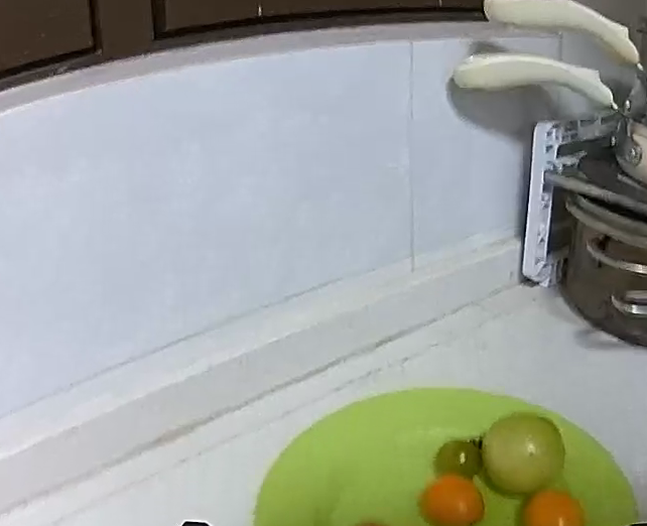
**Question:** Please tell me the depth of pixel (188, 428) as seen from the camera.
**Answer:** 0.438 m.

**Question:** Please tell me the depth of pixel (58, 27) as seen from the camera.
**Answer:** 0.378 m.

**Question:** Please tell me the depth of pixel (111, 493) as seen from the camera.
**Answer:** 0.383 m.

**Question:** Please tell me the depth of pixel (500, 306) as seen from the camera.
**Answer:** 0.569 m.

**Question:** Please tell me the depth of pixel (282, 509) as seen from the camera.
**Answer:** 0.339 m.

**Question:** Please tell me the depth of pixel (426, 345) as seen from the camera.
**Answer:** 0.518 m.

